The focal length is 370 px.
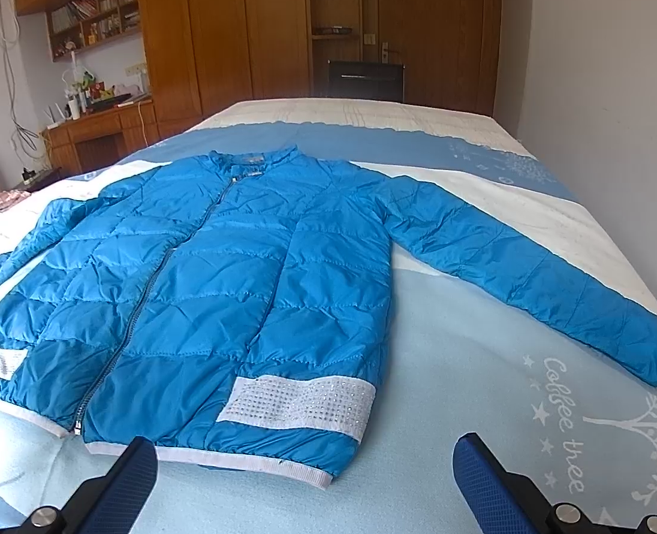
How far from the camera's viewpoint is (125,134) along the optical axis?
2.244m

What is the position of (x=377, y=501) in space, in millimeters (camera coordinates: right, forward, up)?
(32, 185, -138)

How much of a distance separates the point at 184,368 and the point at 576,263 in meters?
0.469

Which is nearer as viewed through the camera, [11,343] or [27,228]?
[11,343]

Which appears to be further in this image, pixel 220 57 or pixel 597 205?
pixel 220 57

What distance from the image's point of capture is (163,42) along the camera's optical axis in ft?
6.147

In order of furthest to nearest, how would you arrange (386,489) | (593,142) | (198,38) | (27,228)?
(198,38) → (593,142) → (27,228) → (386,489)

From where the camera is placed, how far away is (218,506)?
18.1cm

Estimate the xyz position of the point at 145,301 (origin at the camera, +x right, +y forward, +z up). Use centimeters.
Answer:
(-17.1, 31.5, -2.8)

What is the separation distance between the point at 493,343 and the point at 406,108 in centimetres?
108.9

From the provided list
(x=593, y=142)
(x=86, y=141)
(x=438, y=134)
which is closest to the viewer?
(x=438, y=134)

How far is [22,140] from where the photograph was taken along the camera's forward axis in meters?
1.954

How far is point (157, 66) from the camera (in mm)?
1972

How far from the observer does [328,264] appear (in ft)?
1.137

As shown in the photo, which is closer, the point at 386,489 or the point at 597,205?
the point at 386,489

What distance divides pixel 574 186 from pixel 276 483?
1.714 metres

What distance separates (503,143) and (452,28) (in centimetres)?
193.4

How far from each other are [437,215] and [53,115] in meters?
3.201

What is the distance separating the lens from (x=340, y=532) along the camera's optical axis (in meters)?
0.170

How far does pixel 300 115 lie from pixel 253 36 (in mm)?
1358

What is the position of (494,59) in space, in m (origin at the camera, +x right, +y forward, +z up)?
(1.227, 2.231, 1.596)

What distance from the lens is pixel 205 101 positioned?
83.86 inches

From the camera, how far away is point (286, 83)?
2064 millimetres
